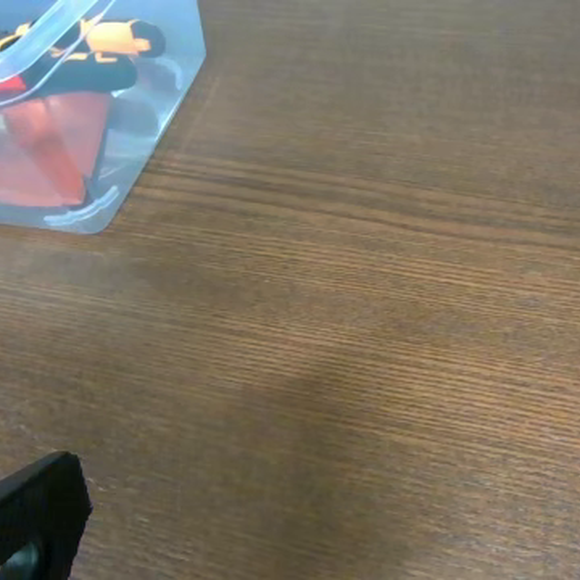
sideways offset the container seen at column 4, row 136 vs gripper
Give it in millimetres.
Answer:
Close to 177 millimetres left.
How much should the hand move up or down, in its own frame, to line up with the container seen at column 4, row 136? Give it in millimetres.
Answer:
The gripper should go 30 millimetres up.
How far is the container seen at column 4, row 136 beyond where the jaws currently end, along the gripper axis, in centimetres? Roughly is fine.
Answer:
Roughly 21 centimetres ahead of the tips.
